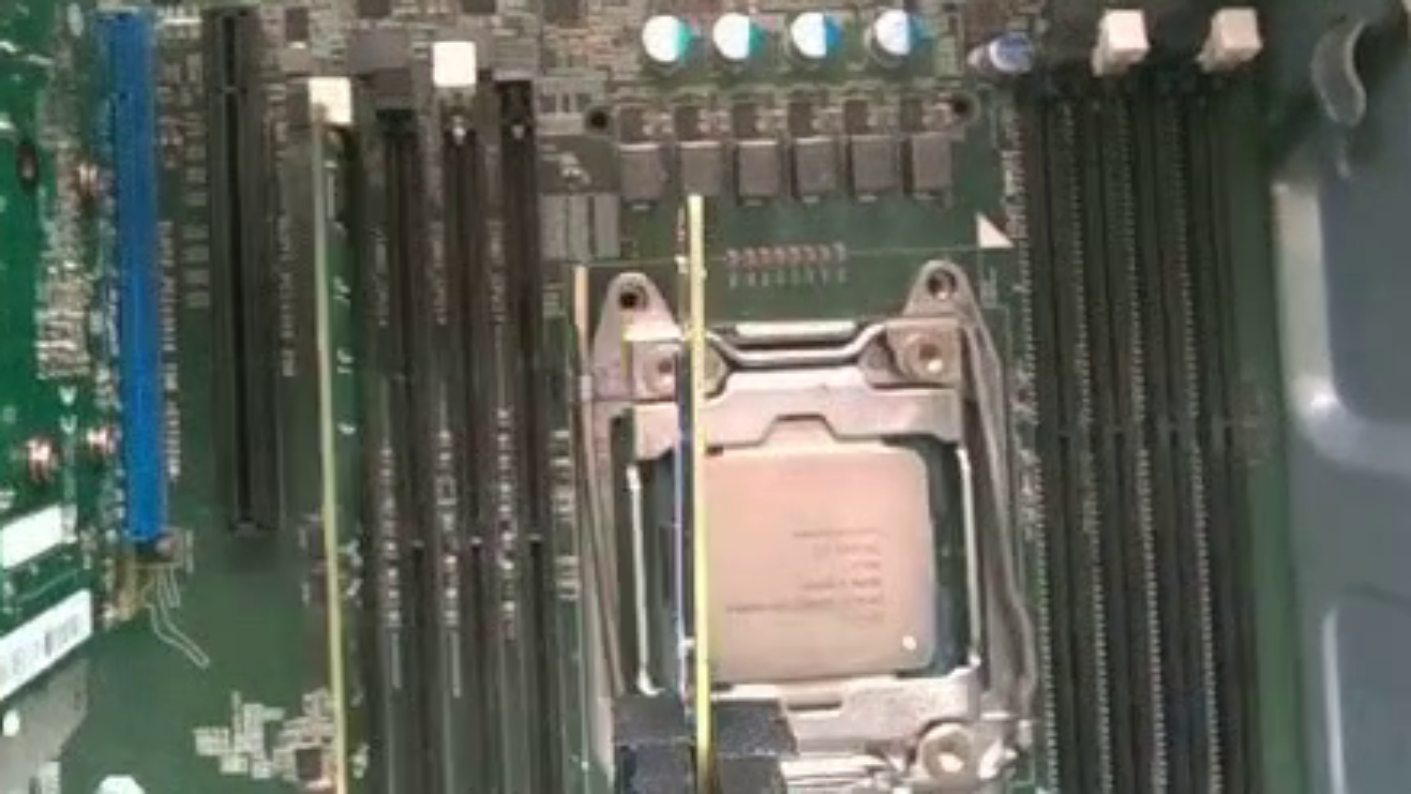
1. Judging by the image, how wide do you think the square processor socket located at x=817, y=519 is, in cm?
Roughly 3.9 centimeters.
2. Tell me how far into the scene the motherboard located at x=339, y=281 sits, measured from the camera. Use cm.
Maybe 22.2 centimeters.
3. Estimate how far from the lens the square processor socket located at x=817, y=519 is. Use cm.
22.1 centimeters or so.
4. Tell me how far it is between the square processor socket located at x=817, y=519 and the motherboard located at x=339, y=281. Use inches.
Around 3.7 inches.
